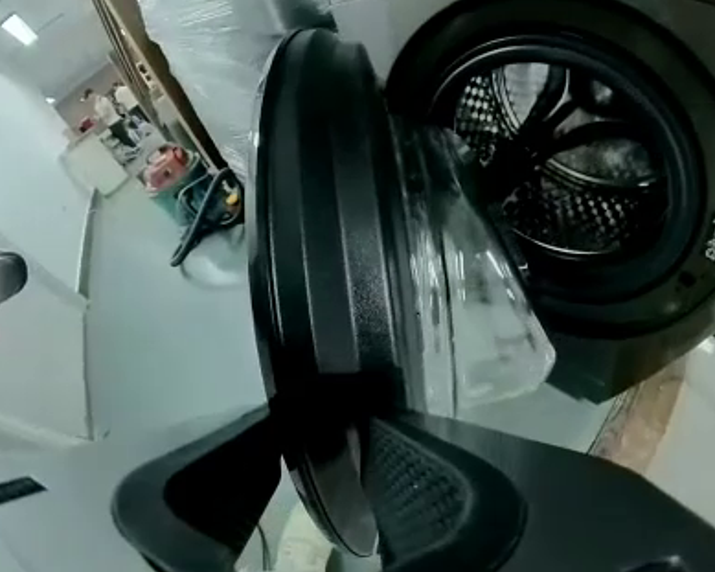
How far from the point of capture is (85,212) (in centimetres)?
198.8

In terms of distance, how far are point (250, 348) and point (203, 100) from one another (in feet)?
2.870

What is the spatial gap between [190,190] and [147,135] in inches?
167.36

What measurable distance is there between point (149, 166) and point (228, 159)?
45.1cm

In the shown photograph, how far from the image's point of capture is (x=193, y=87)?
695 mm

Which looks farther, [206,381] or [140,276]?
[140,276]

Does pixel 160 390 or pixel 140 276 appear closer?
pixel 160 390

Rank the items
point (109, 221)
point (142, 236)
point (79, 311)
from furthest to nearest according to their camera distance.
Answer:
point (109, 221) > point (142, 236) > point (79, 311)

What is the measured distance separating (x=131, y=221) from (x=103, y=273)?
0.562 meters

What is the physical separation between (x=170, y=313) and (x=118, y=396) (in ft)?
1.421

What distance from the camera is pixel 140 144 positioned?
339.9 centimetres

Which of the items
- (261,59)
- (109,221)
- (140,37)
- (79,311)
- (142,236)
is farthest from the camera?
(109,221)

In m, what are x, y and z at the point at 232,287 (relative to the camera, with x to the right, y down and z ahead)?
(-0.513, 0.012, 1.072)

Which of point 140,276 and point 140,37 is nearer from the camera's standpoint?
point 140,37

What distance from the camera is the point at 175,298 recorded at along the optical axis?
1.132m

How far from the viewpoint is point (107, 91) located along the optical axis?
3.080 meters

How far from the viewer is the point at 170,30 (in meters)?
0.511

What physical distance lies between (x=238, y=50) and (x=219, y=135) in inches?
16.82

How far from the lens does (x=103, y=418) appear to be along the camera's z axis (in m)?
0.839

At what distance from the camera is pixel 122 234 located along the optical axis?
1.690 m

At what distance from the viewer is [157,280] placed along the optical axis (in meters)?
1.246

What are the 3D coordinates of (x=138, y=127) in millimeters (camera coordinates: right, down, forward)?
(-3980, -2892, 3725)

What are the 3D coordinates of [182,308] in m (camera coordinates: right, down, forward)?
(-0.767, 0.107, 1.088)
